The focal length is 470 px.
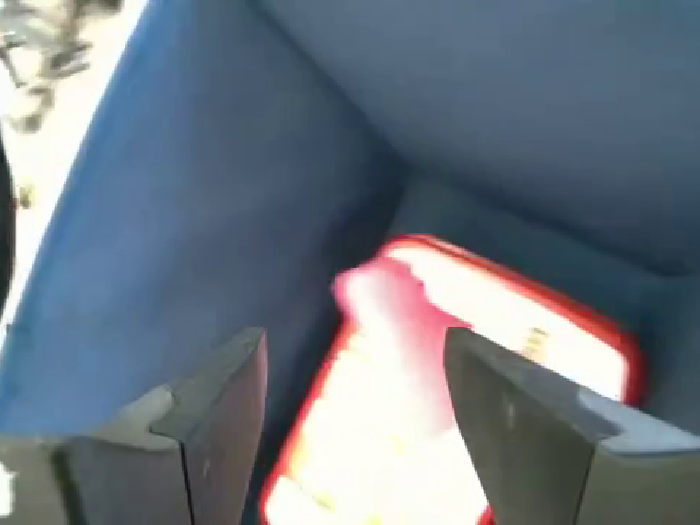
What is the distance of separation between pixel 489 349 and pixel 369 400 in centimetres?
23.2

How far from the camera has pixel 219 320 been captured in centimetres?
28.1

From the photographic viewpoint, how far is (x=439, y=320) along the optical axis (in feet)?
0.97

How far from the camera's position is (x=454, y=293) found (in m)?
0.30

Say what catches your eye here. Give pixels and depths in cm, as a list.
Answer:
- case (410, 358): 29.2 cm

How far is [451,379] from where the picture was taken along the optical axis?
0.334ft

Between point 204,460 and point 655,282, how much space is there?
12.89 inches

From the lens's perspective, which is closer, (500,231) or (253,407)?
(253,407)

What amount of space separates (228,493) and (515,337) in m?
0.24

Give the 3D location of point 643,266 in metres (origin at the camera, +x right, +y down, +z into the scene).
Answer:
(0.188, 0.002, 0.316)

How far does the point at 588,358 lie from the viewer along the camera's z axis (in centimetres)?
26.4

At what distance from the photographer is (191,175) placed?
216 millimetres

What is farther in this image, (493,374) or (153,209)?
(153,209)

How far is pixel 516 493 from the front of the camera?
7.7 centimetres

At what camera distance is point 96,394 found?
0.760 feet

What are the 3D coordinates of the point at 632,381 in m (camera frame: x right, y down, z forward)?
(0.147, 0.062, 0.256)

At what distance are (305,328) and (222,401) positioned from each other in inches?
11.16

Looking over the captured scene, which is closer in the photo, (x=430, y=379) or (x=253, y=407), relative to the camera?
(x=253, y=407)
